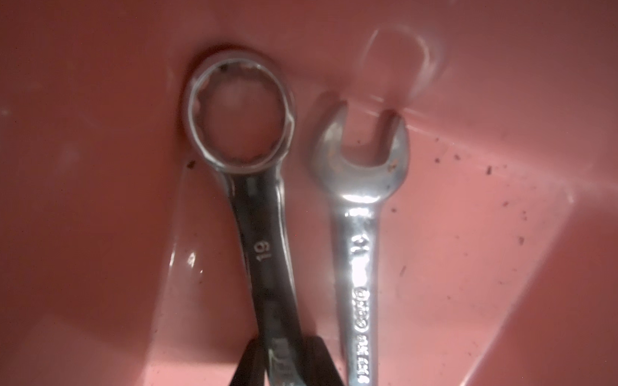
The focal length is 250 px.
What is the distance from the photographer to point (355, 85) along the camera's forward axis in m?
0.069

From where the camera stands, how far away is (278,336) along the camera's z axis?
8.5 centimetres

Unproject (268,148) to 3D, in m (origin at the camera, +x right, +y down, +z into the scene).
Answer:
(-0.012, -0.012, 0.071)

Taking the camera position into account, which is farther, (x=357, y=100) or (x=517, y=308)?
(x=517, y=308)

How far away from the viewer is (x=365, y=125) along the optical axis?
0.074m

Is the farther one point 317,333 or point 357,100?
point 317,333

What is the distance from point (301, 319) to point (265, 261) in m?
0.028

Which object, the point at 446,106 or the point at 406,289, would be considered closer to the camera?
the point at 446,106

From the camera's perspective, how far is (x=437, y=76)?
0.070 metres

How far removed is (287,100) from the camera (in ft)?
0.210

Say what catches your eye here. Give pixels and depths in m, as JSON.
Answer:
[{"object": "smaller spanner", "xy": [360, 268], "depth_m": 0.086}, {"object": "wrench", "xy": [260, 244], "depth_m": 0.078}]

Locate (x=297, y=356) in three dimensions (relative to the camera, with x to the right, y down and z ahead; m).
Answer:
(-0.004, 0.052, 0.083)

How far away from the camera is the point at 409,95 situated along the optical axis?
2.77 inches

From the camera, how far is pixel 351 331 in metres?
0.094

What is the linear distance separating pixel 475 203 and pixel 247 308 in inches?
3.34

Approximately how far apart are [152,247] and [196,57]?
55 mm

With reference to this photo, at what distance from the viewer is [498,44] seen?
67mm

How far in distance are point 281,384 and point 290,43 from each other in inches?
3.28
